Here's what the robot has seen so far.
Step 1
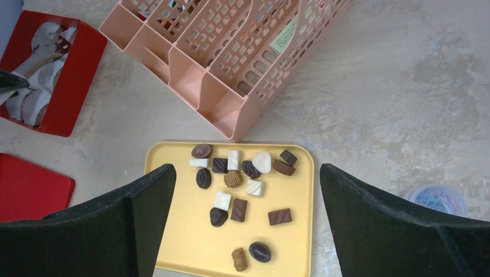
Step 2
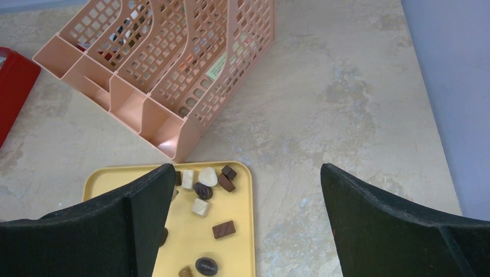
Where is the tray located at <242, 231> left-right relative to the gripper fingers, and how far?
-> 10 mm left
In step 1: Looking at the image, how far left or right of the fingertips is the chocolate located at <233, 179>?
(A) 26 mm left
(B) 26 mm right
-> (A) 26 mm left
